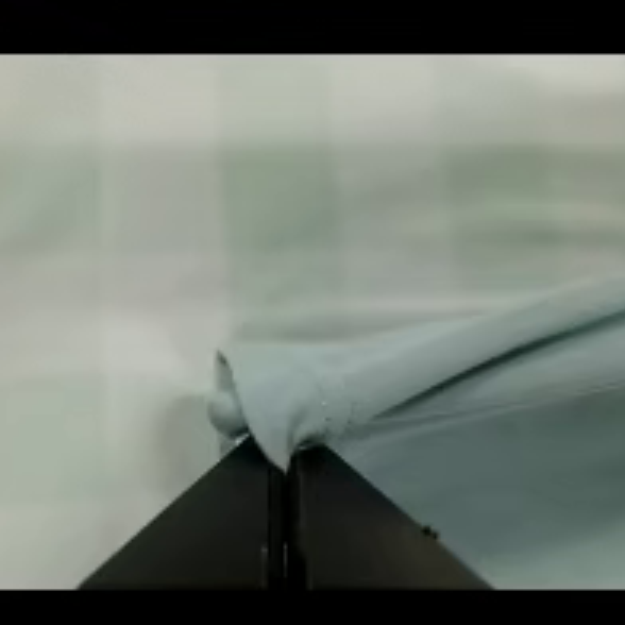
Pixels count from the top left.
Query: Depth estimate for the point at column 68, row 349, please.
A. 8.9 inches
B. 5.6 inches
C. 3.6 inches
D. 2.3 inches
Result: A
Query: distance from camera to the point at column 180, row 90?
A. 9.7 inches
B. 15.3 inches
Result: A
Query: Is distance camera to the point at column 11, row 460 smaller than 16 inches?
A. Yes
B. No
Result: A
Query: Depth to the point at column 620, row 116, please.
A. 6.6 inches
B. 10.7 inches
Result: B
